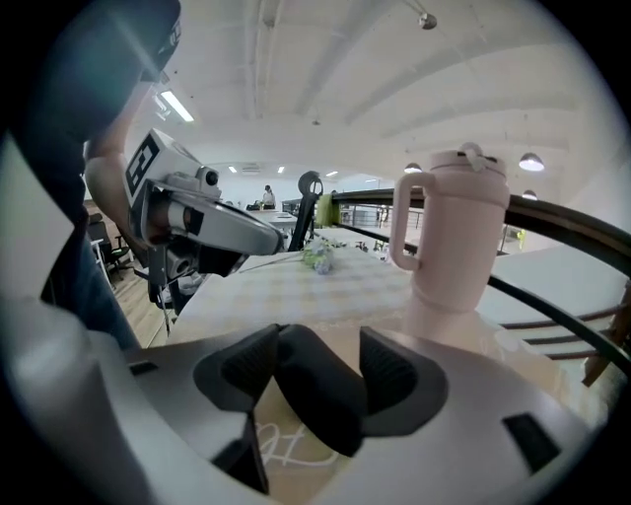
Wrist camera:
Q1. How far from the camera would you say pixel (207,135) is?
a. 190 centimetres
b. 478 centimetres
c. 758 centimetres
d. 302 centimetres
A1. d.

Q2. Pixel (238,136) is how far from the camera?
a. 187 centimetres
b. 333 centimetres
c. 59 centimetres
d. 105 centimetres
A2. b.

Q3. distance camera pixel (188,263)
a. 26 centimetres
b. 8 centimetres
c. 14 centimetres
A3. c.

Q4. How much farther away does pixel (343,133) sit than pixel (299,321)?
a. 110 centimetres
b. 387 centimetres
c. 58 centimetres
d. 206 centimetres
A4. b.

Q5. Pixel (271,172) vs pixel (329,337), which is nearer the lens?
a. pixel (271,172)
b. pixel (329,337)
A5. b.

